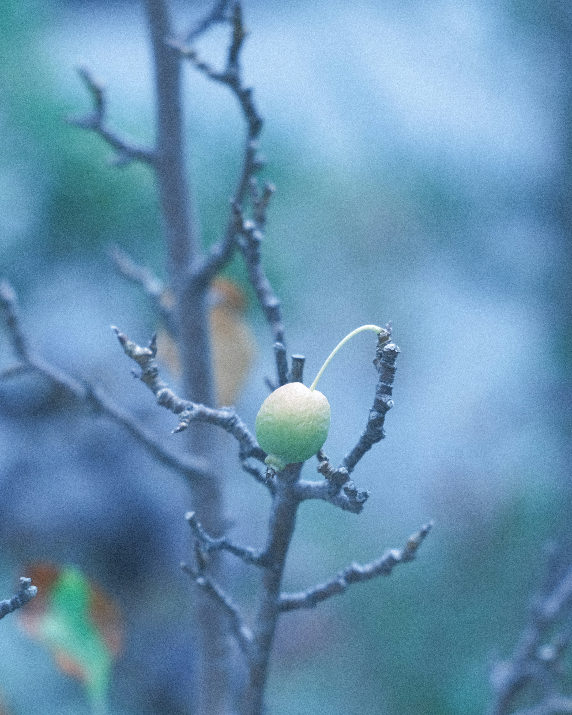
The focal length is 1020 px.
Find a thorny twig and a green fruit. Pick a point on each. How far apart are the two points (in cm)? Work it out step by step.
Thorny twig: at (187, 405), depth ≈ 22.2 cm
Green fruit: at (292, 425), depth ≈ 21.0 cm
Difference in the image plane ≈ 2.3 cm
Depth difference = 22.2 - 21.0 = 1.2 cm
Distance = √(difference in the image plane² + depth difference²) = √(2.3² + 1.2²) = 2.6 cm
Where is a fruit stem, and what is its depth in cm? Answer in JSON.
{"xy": [339, 346], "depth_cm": 21.8}
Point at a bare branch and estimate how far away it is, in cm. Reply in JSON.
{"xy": [355, 574], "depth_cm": 25.5}
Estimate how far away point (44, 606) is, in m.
0.380
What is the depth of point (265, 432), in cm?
21.2
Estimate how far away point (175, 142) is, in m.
0.372
